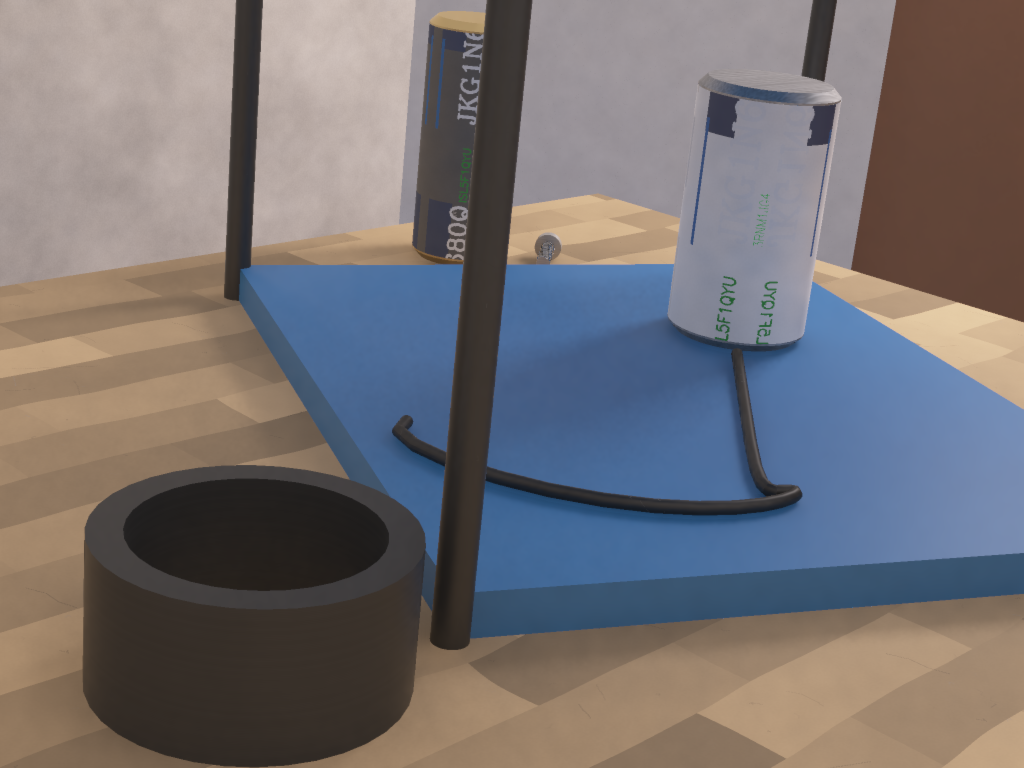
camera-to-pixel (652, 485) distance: 25.1 inches
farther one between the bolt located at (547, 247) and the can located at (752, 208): the bolt
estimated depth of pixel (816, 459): 26.7 inches
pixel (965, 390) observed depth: 30.7 inches
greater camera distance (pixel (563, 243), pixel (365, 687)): pixel (563, 243)
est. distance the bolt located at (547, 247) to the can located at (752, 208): 8.2 inches
